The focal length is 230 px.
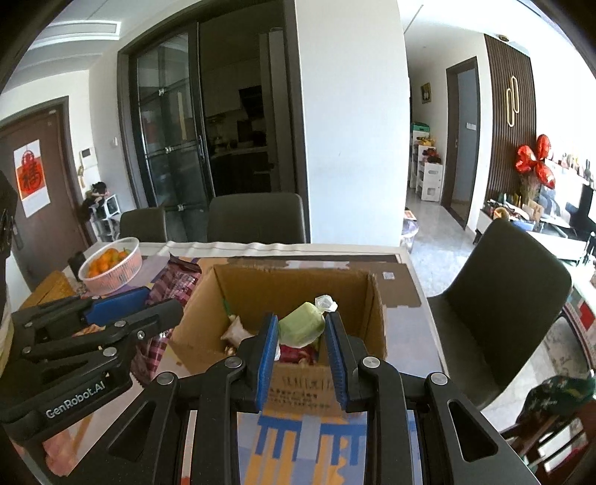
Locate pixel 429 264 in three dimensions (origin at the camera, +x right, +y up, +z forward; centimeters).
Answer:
(109.8, -6.2, 175.9)

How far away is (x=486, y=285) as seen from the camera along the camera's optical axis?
0.515 m

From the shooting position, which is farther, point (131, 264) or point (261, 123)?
point (261, 123)

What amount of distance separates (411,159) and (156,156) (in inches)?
142.27

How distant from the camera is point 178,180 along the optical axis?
1.591m

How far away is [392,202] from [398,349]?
1.127m

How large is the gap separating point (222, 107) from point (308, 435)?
3.821 metres

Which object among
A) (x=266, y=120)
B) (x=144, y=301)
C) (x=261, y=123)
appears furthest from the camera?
(x=261, y=123)

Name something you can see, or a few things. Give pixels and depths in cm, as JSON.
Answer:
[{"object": "pale green wrapped snack", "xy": [301, 324], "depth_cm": 11.7}]

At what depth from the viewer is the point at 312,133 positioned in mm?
1144

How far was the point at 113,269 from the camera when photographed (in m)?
0.494

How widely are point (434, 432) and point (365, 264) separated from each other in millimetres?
536

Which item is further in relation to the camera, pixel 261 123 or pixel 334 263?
pixel 261 123

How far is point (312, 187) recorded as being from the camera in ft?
4.327

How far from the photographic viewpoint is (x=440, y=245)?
78.86 inches

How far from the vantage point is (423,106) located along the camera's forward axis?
9.792ft

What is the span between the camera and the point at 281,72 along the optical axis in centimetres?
107.8

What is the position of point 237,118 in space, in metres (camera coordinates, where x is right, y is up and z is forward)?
(-1.006, 2.185, 3.044)
